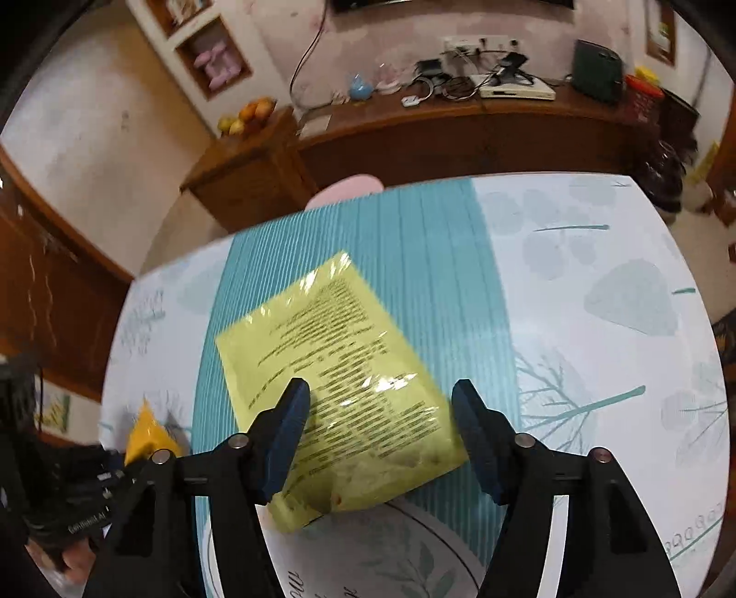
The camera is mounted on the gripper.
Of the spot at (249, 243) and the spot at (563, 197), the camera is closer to the spot at (563, 197).
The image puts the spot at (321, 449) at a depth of 11.5 cm.
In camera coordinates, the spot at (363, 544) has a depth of 10.9 cm.
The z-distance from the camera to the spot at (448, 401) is 12.4 cm.
